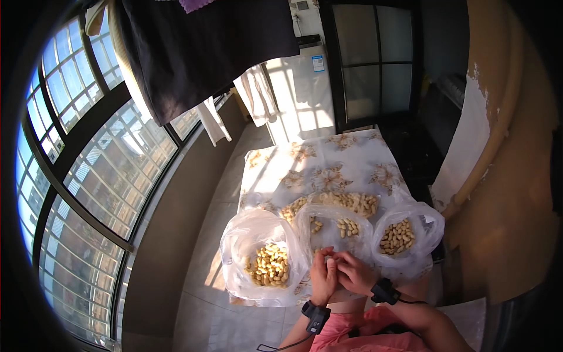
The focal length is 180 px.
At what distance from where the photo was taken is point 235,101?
186.5 centimetres

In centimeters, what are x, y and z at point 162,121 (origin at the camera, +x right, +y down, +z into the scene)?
(-28.9, -11.3, 31.2)

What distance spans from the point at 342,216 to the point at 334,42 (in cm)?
106.0

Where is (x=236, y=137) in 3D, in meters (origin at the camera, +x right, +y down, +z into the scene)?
(-0.615, -0.386, 1.911)

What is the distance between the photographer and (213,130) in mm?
1037

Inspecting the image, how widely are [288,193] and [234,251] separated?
279 millimetres

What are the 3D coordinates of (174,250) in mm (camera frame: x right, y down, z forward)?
(-807, 537, 960)

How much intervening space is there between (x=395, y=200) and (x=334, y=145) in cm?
35.2

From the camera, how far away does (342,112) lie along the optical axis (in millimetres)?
1283

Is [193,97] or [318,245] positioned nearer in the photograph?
[193,97]

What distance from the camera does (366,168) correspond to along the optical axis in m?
0.614

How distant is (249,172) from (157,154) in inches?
59.02

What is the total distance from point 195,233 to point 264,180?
92.3 centimetres

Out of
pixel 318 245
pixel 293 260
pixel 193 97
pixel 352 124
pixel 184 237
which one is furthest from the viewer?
pixel 352 124

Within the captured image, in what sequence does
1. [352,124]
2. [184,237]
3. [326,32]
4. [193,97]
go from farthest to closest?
1. [352,124]
2. [184,237]
3. [326,32]
4. [193,97]

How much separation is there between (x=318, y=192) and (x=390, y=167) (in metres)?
0.285

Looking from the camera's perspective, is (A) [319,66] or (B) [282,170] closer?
(B) [282,170]

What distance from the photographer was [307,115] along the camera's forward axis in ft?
4.105

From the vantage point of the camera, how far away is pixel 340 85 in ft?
3.656

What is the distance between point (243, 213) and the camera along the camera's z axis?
0.440 metres

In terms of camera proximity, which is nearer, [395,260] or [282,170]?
[395,260]

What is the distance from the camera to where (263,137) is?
187.5 centimetres

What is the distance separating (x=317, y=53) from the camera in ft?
3.002
